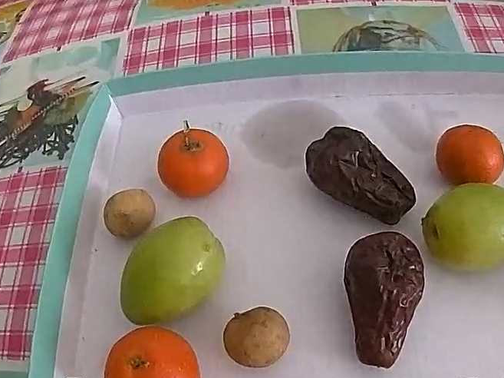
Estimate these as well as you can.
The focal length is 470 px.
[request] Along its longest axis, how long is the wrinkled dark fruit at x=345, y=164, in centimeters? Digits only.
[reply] 5.4
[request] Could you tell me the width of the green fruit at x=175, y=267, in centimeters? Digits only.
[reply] 4.9
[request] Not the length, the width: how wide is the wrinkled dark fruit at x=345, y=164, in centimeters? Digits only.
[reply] 3.1
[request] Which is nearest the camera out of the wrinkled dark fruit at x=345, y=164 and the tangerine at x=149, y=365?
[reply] tangerine
